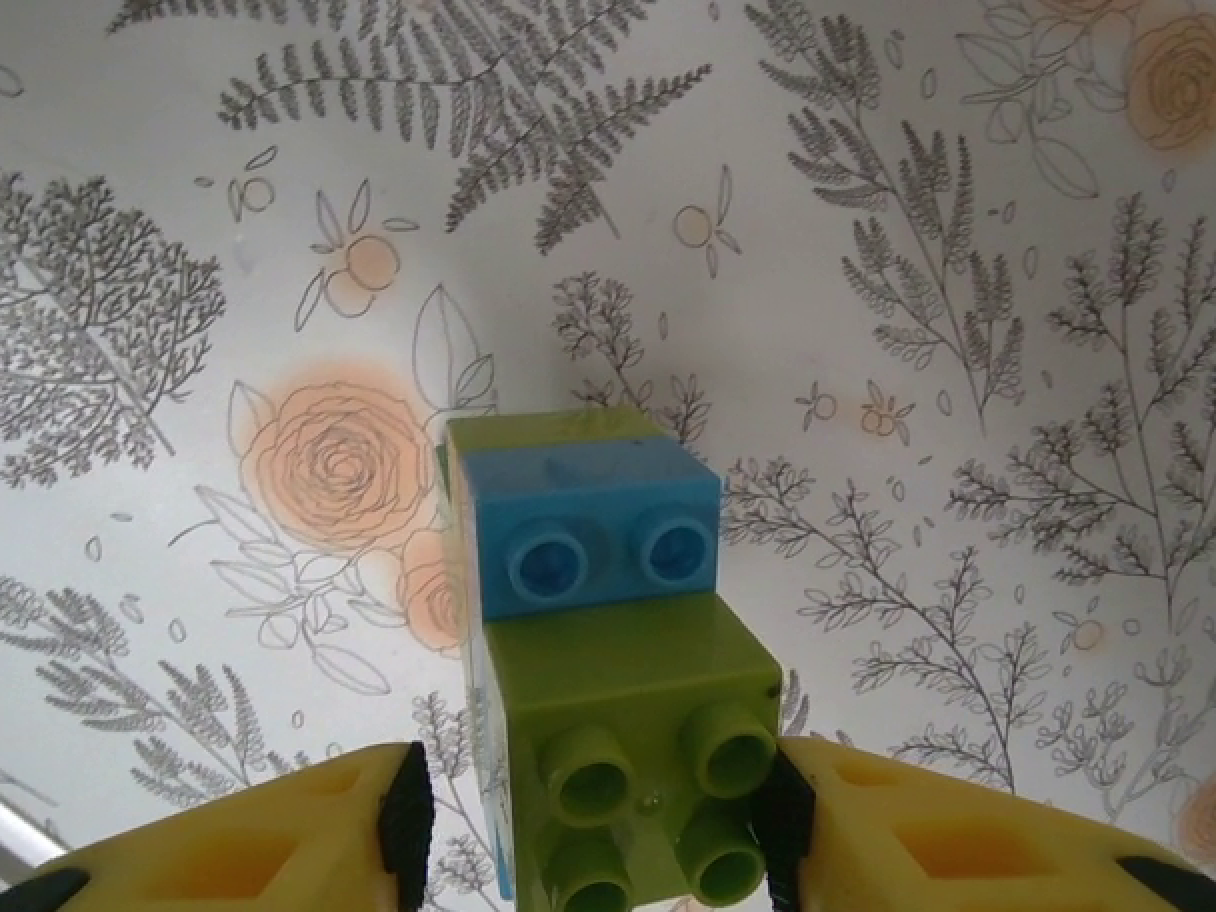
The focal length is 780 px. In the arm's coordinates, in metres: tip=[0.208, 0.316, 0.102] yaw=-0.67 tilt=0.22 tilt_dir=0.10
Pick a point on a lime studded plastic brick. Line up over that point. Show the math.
Lime studded plastic brick: pixel (641, 709)
Where the gripper would land: (595, 777)
Error right in the picture ~ 0.004 m
Error up in the picture ~ 0.014 m
Picture right, in the arm's axes = (cos(yaw), sin(yaw)) = (cos(-0.67), sin(-0.67)) = (0.784, -0.621)
Picture up, in the arm's axes = (-sin(yaw), cos(yaw)) = (0.621, 0.784)
Move = error right * picture right + error up * picture up = 0.004 * (0.784, -0.621) + 0.014 * (0.621, 0.784) = (0.012, 0.008) m
New position = tip + move = (0.208, 0.316) + (0.012, 0.008) = (0.220, 0.324) m
Length of the move = sqrt(0.012**2 + 0.008**2) = 0.014 m
Lined up before moving (within 0.02 m)? 0.014 < 0.02, so yes
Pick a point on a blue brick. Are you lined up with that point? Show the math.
Blue brick: pixel (609, 521)
Where the gripper would land: (595, 777)
Error right in the picture ~ 0.004 m
Error up in the picture ~ 0.029 m
Picture right, in the arm's axes = (cos(yaw), sin(yaw)) = (cos(-0.67), sin(-0.67)) = (0.784, -0.621)
Picture up, in the arm's axes = (-sin(yaw), cos(yaw)) = (0.621, 0.784)
Move = error right * picture right + error up * picture up = 0.004 * (0.784, -0.621) + 0.029 * (0.621, 0.784) = (0.021, 0.020) m
New position = tip + move = (0.208, 0.316) + (0.021, 0.020) = (0.229, 0.336) m
Length of the move = sqrt(0.021**2 + 0.020**2) = 0.029 m
Lined up (within 0.02 m)? 0.029 >= 0.02, so no
